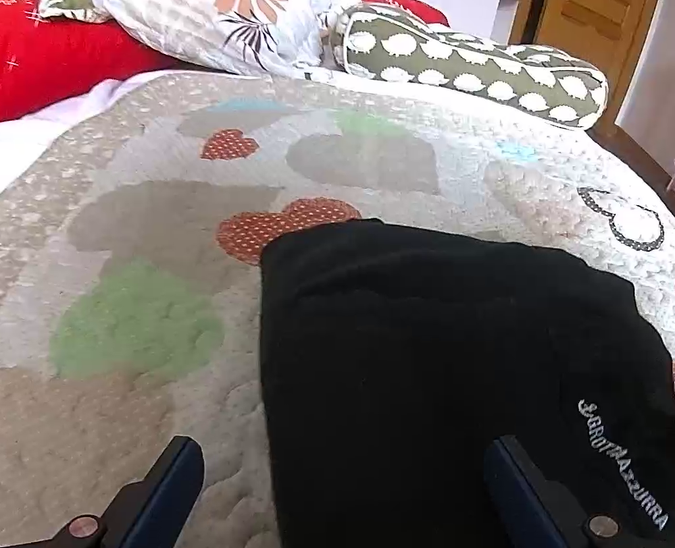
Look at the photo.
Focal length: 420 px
Measured in 3D, the distance from the heart-patterned quilt near (107, 305) to point (315, 395) is 141 mm.
The straight-line distance between the black pants near (432, 426) and the green spotted bolster near (472, 62) is 535 mm.
From the camera's viewpoint, the closer of the heart-patterned quilt near (107, 305) and the green spotted bolster near (472, 62) is the heart-patterned quilt.
Relative to the camera, the black pants near (432, 426) sits at a depth of 121 mm.
Relative to point (617, 364), point (572, 177) is further back by 240 mm.
From the camera's viewpoint, the closer of point (349, 226) and point (623, 125) is point (349, 226).
Point (169, 379) lies at a distance from point (623, 125) of about 3334 mm.
